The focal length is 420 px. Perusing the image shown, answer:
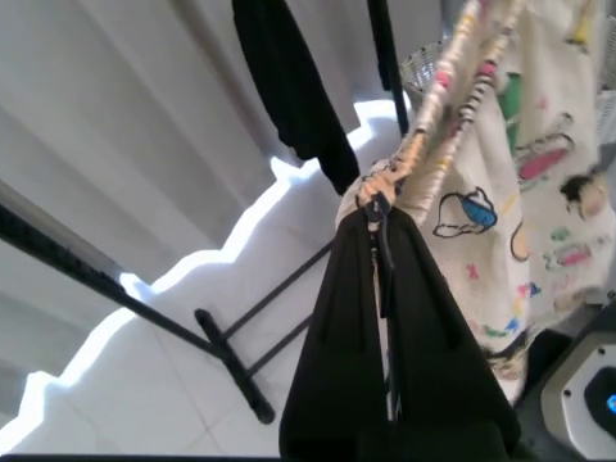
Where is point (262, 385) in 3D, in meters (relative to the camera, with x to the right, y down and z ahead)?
(-0.118, 0.402, 1.087)

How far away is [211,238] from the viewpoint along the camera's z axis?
1298mm

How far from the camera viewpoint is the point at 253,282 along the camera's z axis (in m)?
1.263

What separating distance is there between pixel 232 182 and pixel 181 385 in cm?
58.0

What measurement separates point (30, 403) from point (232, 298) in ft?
2.080

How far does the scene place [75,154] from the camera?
0.971 m

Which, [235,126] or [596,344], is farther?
[235,126]

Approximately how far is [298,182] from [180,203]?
390 mm

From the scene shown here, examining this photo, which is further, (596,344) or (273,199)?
(273,199)

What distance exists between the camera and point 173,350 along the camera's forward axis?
3.929 ft

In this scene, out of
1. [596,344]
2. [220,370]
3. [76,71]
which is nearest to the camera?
[596,344]

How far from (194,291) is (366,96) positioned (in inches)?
32.62

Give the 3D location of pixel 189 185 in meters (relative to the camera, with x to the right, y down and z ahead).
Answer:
(-0.324, -0.124, 1.163)

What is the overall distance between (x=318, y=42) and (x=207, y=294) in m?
0.794

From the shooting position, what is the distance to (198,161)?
1.144 meters

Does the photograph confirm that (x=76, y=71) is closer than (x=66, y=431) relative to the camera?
Yes

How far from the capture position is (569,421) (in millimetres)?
397

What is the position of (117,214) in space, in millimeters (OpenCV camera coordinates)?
(-500, -42, 1127)

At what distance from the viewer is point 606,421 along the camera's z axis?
1.285ft

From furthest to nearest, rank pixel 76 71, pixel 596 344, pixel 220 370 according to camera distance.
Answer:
1. pixel 220 370
2. pixel 76 71
3. pixel 596 344

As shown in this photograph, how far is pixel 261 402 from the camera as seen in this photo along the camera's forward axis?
1.035 metres

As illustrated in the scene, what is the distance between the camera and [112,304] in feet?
4.169

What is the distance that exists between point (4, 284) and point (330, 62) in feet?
3.365
